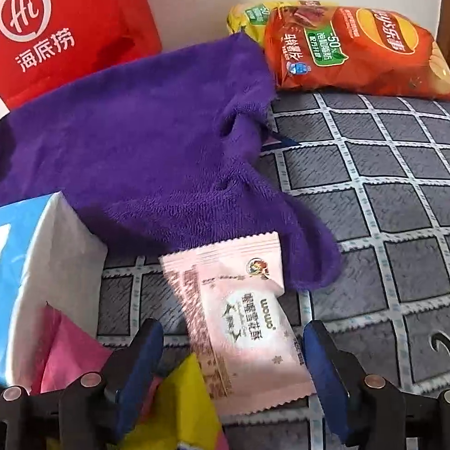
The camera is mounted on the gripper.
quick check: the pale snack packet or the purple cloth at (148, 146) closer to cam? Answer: The pale snack packet
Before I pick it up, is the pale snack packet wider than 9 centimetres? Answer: No
